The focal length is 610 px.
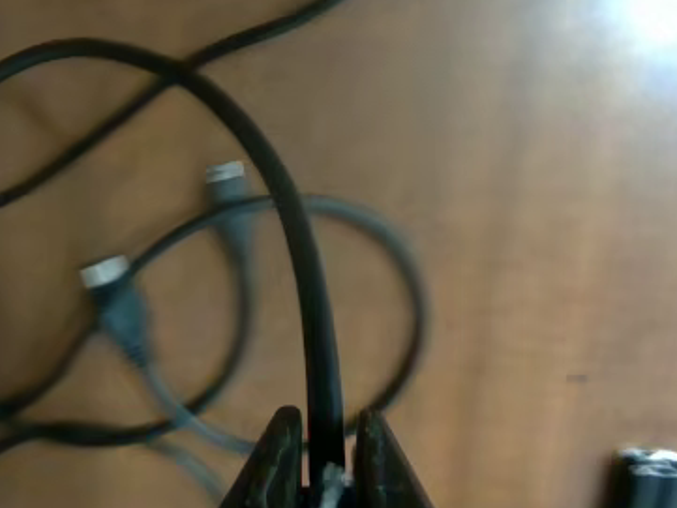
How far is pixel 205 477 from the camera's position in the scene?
1.002 ft

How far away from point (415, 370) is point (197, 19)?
0.184 m

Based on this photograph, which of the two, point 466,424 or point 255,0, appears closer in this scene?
point 255,0

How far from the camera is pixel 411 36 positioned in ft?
0.816

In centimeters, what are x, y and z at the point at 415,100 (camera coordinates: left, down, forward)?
(-3.2, -6.5, 25.6)

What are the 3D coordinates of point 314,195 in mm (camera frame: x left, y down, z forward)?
(11, -26, 267)

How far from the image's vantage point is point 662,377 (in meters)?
0.293

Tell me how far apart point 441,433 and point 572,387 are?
66mm

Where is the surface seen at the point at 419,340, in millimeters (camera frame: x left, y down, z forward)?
(-37, 40, 286)

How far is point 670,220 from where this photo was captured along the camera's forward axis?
0.891ft

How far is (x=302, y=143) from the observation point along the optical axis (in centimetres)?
26.0

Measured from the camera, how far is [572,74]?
9.99 inches

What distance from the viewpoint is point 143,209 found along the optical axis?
268 millimetres

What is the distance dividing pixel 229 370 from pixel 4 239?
0.390ft

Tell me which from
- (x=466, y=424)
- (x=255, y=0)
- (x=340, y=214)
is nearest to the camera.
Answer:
(x=255, y=0)

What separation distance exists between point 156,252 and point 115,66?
0.082m

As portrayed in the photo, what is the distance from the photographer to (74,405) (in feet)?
0.966

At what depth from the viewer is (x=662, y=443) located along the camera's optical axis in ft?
0.993

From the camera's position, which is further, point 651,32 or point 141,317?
point 141,317

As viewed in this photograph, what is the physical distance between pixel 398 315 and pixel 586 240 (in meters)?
0.090

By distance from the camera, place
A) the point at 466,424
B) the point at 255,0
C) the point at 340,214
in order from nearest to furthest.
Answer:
the point at 255,0
the point at 340,214
the point at 466,424

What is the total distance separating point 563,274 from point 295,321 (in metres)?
0.123

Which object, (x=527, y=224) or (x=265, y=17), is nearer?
(x=265, y=17)
